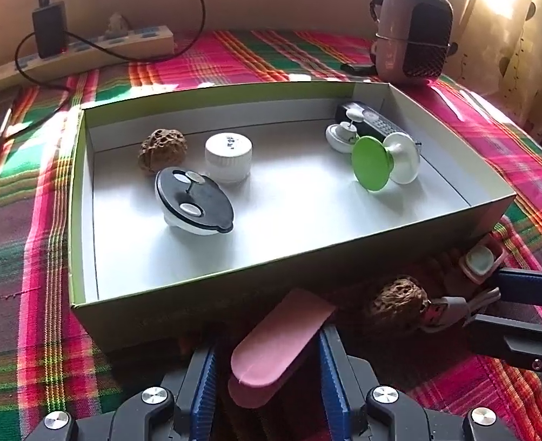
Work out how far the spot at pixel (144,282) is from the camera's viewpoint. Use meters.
0.138 meters.

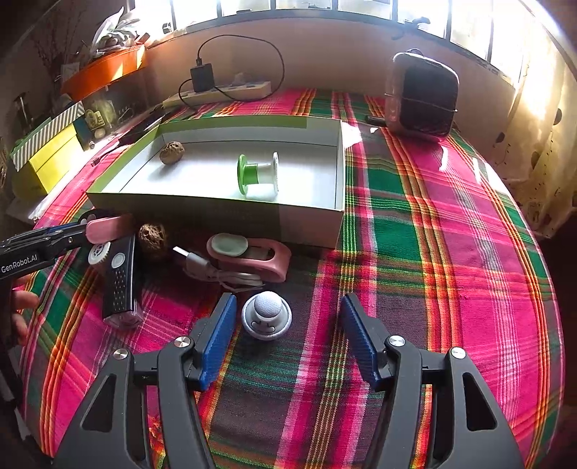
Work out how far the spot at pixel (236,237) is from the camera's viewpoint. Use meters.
0.128 meters.

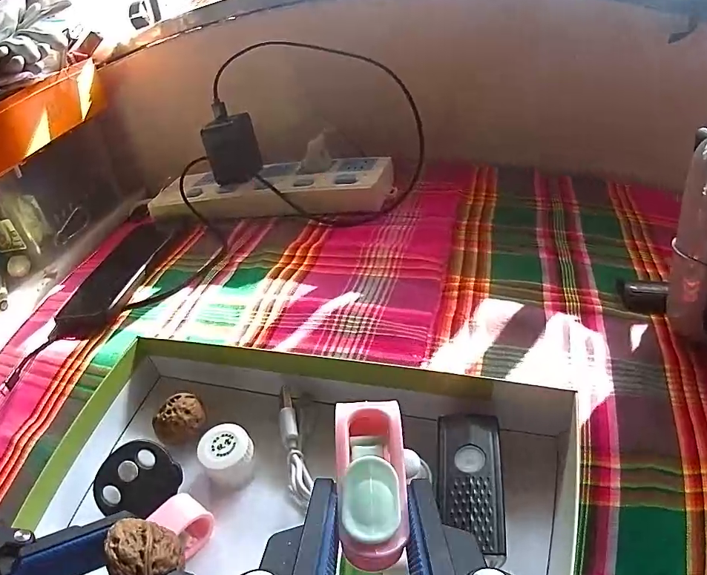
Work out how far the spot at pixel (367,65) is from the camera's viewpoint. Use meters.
0.436 meters.

